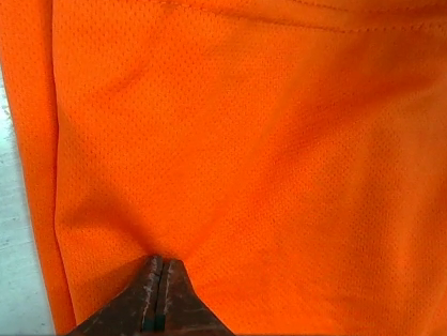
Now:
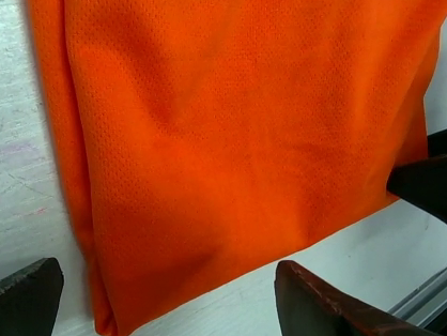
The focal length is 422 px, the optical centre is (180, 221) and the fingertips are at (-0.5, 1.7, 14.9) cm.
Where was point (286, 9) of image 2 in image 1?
[303, 167]
